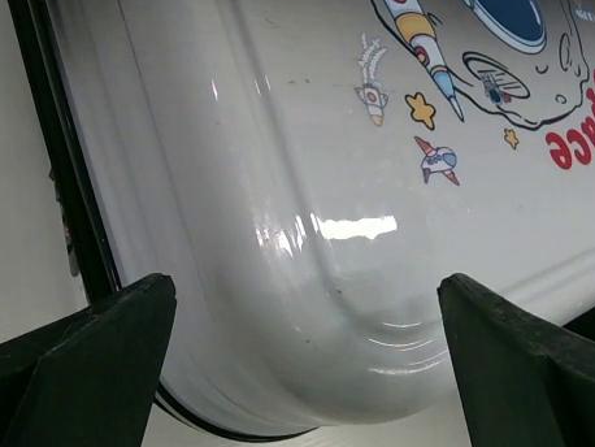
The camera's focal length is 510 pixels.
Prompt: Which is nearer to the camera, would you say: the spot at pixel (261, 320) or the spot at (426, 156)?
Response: That would be the spot at pixel (261, 320).

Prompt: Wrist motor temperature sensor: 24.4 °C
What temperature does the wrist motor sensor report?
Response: 24.4 °C

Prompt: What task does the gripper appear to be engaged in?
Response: Approaching a white, cartoon-decorated object

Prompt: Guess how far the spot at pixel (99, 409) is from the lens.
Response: Around 9.7 cm.

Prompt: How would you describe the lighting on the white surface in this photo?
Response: The lighting is somewhat dim overall, with bright reflections on the glossy surface.

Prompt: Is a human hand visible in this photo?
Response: No, no human hand is visible.

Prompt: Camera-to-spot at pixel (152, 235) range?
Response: Depth: 18.4 cm.

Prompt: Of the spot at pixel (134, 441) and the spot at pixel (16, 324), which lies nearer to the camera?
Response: The spot at pixel (134, 441), I think.

